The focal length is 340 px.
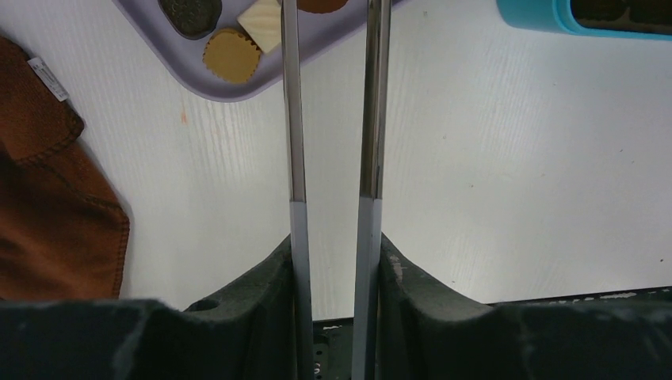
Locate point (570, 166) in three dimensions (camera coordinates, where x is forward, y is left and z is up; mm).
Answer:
(288, -194, 21)

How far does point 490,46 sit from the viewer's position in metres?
0.229

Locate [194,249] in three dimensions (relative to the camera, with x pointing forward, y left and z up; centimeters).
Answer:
(26.9, 11.6, -4.6)

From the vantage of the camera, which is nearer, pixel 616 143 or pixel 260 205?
pixel 260 205

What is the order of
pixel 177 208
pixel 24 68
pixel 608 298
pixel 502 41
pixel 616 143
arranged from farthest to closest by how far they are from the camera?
pixel 608 298
pixel 616 143
pixel 177 208
pixel 502 41
pixel 24 68

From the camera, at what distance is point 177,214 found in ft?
0.828

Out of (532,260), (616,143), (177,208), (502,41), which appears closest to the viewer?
(502,41)

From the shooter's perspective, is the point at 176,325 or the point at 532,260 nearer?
the point at 176,325

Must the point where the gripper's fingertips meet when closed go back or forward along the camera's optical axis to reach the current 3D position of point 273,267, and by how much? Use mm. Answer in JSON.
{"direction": "back", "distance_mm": 51}

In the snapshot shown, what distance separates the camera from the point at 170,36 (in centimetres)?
19.3

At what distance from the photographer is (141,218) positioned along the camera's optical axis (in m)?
0.249

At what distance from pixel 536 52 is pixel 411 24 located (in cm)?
9.4

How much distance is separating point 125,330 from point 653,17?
0.871ft

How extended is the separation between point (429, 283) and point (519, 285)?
320 millimetres

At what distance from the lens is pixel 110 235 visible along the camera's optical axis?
236 mm

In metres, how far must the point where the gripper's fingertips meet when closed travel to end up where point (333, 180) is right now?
0.113

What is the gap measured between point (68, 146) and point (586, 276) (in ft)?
1.547

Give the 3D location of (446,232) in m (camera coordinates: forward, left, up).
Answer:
(0.302, -0.093, -0.036)

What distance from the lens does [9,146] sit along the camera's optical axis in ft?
0.631

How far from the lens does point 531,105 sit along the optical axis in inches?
10.02

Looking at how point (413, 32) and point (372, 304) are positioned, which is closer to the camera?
point (372, 304)

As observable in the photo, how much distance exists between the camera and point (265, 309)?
2.68 inches

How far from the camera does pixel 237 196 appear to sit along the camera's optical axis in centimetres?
25.3

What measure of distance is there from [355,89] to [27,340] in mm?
216

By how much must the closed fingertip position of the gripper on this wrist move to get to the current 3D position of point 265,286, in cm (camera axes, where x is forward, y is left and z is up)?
(-6.5, 1.7, -0.5)

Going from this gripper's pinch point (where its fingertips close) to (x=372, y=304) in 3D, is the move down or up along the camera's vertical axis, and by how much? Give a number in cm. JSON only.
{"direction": "down", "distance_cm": 1.7}

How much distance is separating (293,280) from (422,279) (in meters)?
0.039
